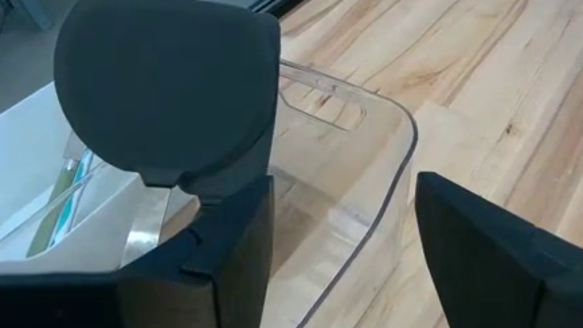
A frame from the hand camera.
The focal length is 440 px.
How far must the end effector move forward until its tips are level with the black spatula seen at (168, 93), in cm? 14.9 cm
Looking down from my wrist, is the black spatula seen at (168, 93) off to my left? Yep
